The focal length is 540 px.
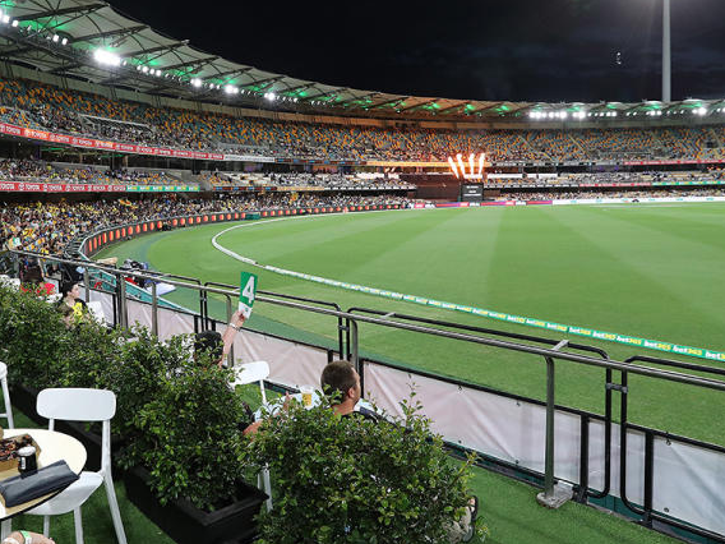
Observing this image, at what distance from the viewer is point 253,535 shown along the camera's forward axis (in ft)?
10.2

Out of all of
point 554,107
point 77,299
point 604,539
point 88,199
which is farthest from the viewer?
point 554,107

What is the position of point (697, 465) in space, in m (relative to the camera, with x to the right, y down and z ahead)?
(2.19, 1.29, 4.05)

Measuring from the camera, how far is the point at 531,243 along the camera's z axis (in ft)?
77.7

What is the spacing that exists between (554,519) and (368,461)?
230cm

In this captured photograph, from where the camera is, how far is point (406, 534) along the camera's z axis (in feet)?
7.69

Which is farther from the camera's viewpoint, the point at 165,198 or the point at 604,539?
the point at 165,198

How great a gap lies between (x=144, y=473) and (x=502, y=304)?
988 cm

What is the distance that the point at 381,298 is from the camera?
13406mm

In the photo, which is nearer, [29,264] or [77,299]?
[77,299]

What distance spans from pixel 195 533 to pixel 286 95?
64.5 m

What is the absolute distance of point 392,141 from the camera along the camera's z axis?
79.9 metres

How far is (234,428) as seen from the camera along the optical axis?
3.46 m

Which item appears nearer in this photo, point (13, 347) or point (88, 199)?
point (13, 347)

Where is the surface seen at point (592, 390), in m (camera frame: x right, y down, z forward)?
(2.82, 1.49, 7.40)

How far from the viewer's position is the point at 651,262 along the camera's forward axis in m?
18.3

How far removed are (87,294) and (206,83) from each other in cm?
4900

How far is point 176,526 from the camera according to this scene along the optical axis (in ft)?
11.3

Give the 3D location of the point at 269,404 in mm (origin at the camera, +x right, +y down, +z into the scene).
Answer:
(-721, 1006, 4059)

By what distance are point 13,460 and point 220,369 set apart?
1.33 m

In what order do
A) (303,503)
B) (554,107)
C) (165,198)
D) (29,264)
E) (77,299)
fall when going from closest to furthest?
(303,503) → (77,299) → (29,264) → (165,198) → (554,107)

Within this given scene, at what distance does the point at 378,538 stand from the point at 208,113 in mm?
65018

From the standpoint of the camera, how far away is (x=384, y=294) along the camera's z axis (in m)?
12.8
